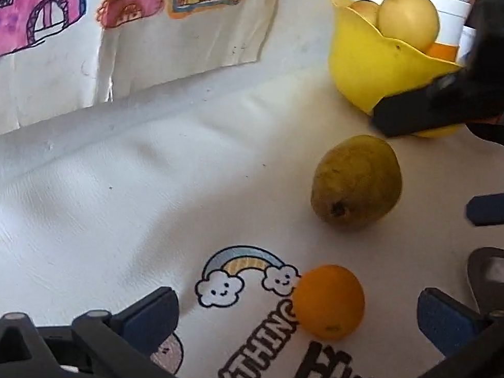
**Question:** Pushing the small orange at pixel (329, 301) in a straight line until it touches the pale yellow fruit at pixel (407, 14): which way does the small orange at pixel (329, 301) travel in the camera's view, left or right?
**Answer:** Right

**Question:** Turned upside down by a half turn, would the image show the green-brown pear in its left half?
**Answer:** Yes

**Question:** The small orange at pixel (329, 301) should sit in the middle of the final image. Adding canvas is not allowed, only trimming: which side, right or left?
**Answer:** Left

**Question:** To put the green-brown pear at the image centre by turning the camera, should the camera turn left or right?
**Answer:** Right

